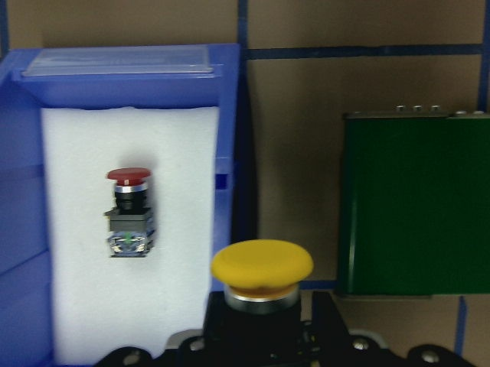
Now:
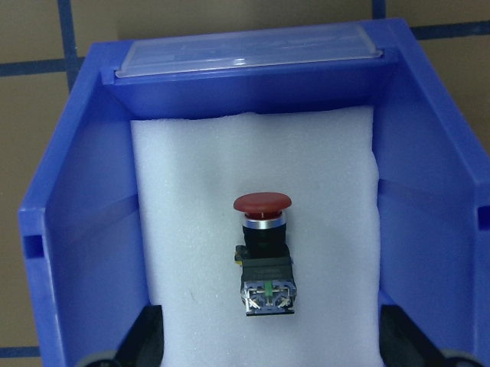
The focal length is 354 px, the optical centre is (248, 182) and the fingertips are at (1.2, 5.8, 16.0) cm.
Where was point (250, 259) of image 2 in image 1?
[116, 215]
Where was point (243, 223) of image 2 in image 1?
[114, 188]
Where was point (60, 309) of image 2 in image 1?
out of view
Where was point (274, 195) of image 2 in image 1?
[137, 169]
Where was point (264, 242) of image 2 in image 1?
[126, 203]
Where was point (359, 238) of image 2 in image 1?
[205, 200]
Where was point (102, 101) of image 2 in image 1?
[13, 93]
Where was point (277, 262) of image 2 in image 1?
[134, 218]
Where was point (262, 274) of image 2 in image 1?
[123, 226]
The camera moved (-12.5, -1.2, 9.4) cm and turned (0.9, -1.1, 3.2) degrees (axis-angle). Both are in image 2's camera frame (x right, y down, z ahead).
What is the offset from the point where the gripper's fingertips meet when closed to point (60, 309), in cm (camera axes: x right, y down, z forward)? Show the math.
Match in image 1: out of view, so can't triangulate
Depth by eye ~ 16.8 cm
Right of the camera = (x - centre x) * depth / focal length = (60 - 248) * 16.8 / 354 = -8.9 cm
Down from the camera = (y - centre y) * depth / focal length = (309 - 182) * 16.8 / 354 = 6.0 cm
From the fingertips = (right, down, depth) - fingertips = (-8.9, 6.0, 16.8) - (1.2, 5.8, 16.0) = (-10.1, 0.2, 0.8) cm
Would closing now pinch that exact spot? no
